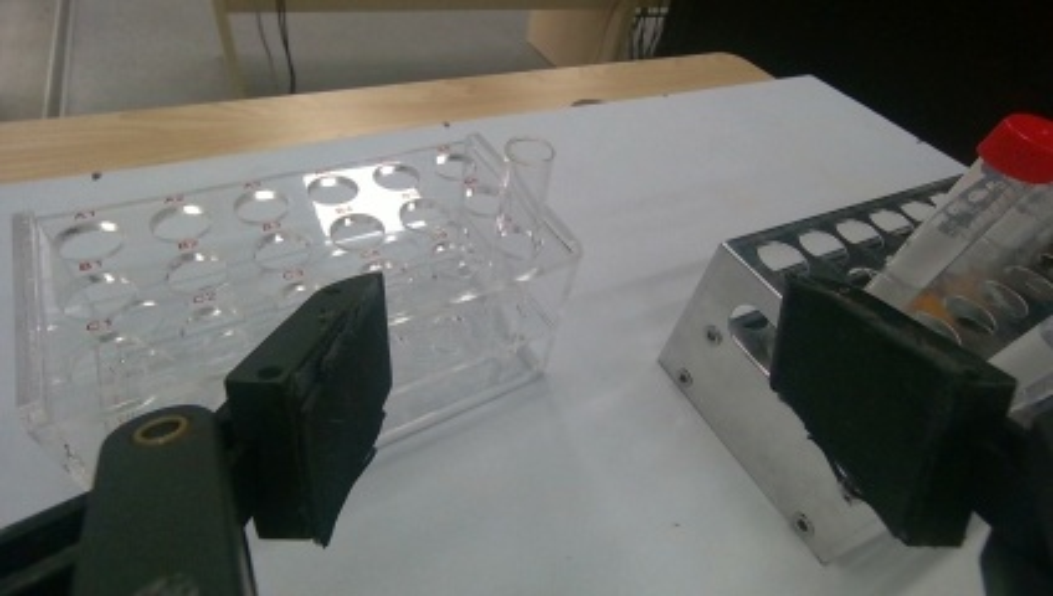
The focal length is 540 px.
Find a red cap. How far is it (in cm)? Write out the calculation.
Pixel: (1014, 147)
Edge pixels: (1015, 115), (1015, 177)
Span in the image = 177 - 115 = 62 px
Actual span ≈ 1.8 cm
Depth = focal length × actual span / span in the image = 540 × 1.8 / 62 = 15.7 cm
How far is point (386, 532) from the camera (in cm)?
18.2
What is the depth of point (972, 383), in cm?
6.2
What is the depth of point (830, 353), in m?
0.086
